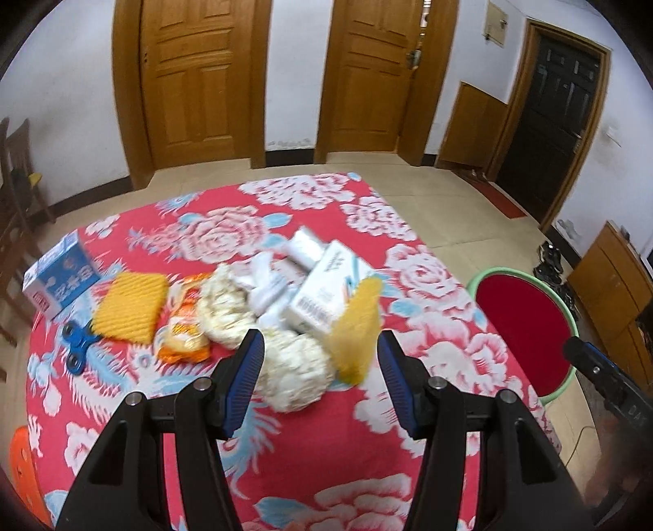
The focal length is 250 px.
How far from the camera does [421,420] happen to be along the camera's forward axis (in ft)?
0.207

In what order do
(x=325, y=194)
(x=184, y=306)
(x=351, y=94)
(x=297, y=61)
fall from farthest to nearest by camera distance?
(x=351, y=94) → (x=297, y=61) → (x=325, y=194) → (x=184, y=306)

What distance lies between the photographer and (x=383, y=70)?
1.489 m

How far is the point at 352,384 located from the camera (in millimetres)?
190

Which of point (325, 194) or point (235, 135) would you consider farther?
point (235, 135)

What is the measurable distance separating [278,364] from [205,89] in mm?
1855

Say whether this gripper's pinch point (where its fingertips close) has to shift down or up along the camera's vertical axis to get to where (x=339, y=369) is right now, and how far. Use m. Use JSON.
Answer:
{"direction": "down", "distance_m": 0.036}

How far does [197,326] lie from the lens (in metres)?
0.186

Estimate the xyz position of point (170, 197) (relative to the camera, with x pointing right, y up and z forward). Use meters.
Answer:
(-0.955, 0.458, 1.313)

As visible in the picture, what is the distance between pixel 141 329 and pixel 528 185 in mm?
2875

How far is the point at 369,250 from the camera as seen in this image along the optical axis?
0.304 metres

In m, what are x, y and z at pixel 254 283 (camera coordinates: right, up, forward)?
(-0.056, -0.010, 0.200)

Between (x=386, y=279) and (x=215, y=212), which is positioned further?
(x=215, y=212)

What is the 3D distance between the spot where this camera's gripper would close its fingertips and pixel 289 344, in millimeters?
27

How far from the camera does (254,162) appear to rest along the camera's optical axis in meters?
1.575

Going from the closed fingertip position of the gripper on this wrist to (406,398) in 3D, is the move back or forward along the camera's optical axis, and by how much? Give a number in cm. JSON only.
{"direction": "back", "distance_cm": 5.6}

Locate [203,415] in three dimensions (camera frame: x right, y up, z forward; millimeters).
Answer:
(-37, -45, 62)

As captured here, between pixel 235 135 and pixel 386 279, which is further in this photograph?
pixel 235 135

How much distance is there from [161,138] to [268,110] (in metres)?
0.849

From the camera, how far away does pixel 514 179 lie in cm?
192.9

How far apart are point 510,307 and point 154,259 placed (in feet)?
1.951

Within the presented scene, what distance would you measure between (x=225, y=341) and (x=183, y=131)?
6.198ft

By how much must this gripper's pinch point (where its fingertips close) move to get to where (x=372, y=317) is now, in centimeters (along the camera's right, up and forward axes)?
(3.1, 0.5, 2.3)

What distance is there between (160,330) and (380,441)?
218 millimetres

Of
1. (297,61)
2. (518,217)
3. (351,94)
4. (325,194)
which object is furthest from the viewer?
(518,217)

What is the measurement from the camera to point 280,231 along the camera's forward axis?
31.3cm

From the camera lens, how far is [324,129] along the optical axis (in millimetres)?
1557
